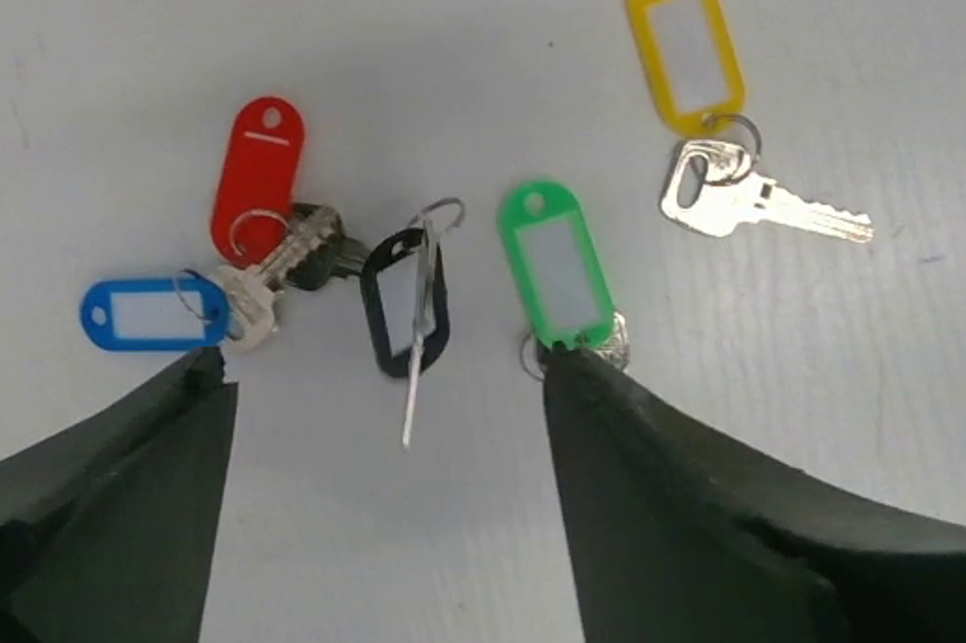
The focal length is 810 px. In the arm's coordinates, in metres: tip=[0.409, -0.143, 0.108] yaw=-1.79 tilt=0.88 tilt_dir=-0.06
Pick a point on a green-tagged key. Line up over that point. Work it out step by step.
Green-tagged key: at (551, 256)
Spot straight below the gripper: (458, 326)
Offset right in the image ≈ 0.026 m
Offset up in the image ≈ 0.020 m
Image right, in the arm's axes = (cos(yaw), sin(yaw)) = (cos(-1.79), sin(-1.79)) = (-0.217, -0.976)
Image up, in the arm's axes = (-sin(yaw), cos(yaw)) = (0.976, -0.217)
Move = offset right × image right + offset up × image up = 0.026 × (-0.217, -0.976) + 0.020 × (0.976, -0.217) = (0.014, -0.030) m
New position = tip + move = (0.409, -0.143) + (0.014, -0.030) = (0.423, -0.173) m
Length of the move = √(0.014² + (-0.030)²) = 0.033 m
Lined up before moving (within 0.02 m)? 0.033 ≥ 0.02, so no
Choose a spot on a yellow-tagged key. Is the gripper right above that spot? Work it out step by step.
Yellow-tagged key: at (672, 4)
Spot straight below the gripper: (458, 326)
Offset right in the image ≈ 0.058 m
Offset up in the image ≈ 0.088 m
Image right, in the arm's axes = (cos(yaw), sin(yaw)) = (cos(-1.79), sin(-1.79)) = (-0.217, -0.976)
Image up, in the arm's axes = (-sin(yaw), cos(yaw)) = (0.976, -0.217)
Move = offset right × image right + offset up × image up = 0.058 × (-0.217, -0.976) + 0.088 × (0.976, -0.217) = (0.073, -0.076) m
New position = tip + move = (0.409, -0.143) + (0.073, -0.076) = (0.482, -0.219) m
Length of the move = √(0.073² + (-0.076)²) = 0.105 m
Lined up (within 0.02 m)? 0.105 ≥ 0.02, so no
